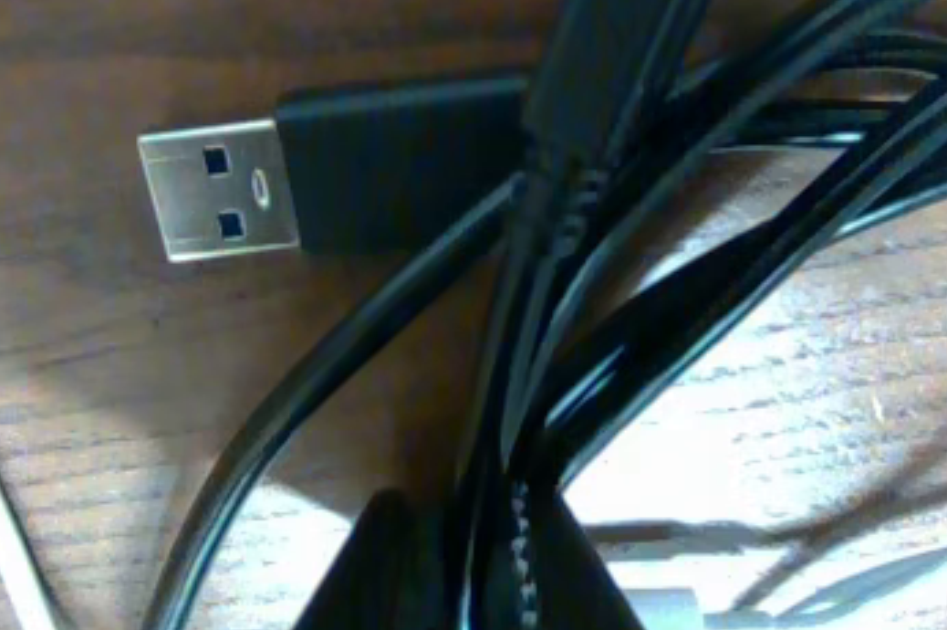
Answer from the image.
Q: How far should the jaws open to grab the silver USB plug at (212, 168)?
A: 0.013m
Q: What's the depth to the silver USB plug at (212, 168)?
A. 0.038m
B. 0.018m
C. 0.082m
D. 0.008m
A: C
